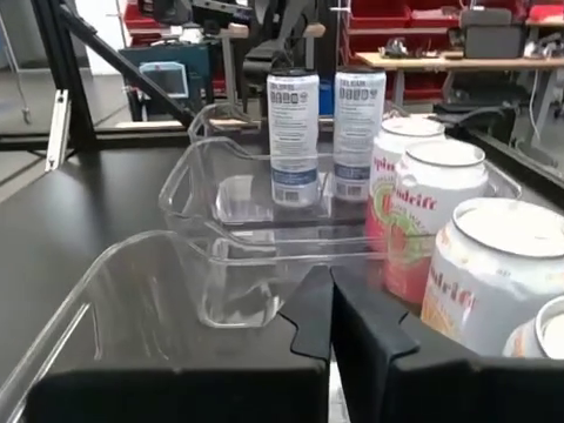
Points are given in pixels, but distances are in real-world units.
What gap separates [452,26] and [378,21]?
57.5cm

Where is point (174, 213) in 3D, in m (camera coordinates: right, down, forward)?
(-0.083, 0.001, 0.296)

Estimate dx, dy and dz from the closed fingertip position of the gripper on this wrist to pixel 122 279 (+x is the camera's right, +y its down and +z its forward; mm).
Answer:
(-103, 19, 107)

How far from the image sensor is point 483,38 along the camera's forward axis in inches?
90.47

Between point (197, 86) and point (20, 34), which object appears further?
point (20, 34)

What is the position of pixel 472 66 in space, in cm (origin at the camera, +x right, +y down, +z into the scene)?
(114.0, -86.6, 223.3)

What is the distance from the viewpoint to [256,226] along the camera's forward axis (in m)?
0.44

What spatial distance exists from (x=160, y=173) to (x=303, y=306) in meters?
0.58

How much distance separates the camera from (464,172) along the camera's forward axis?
0.25 meters

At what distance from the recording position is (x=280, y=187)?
0.46m

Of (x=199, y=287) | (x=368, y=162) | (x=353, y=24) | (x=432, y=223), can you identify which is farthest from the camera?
(x=353, y=24)

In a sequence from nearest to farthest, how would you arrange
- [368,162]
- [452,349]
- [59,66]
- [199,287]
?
[452,349], [199,287], [368,162], [59,66]

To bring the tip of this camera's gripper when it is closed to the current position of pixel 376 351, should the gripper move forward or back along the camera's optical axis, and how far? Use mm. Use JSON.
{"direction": "back", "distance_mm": 45}

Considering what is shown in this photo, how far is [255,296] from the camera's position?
337 millimetres

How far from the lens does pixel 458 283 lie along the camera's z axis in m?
0.17

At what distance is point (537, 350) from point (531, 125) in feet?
11.73

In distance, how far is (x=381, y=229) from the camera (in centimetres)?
35.0

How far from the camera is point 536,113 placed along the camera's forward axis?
9.831ft

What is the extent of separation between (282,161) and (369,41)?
2938mm

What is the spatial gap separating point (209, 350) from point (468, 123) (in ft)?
2.29

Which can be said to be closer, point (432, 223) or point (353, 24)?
point (432, 223)

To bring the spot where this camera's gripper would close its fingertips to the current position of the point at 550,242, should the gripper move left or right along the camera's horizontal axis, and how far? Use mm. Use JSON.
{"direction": "right", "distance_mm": 107}

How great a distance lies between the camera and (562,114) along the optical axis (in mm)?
3946

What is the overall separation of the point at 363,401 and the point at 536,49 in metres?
3.08

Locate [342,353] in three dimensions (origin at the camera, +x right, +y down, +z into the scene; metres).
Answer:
(0.014, 0.032, 0.084)

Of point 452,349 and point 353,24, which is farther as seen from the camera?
point 353,24

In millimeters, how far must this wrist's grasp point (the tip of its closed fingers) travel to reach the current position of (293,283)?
246
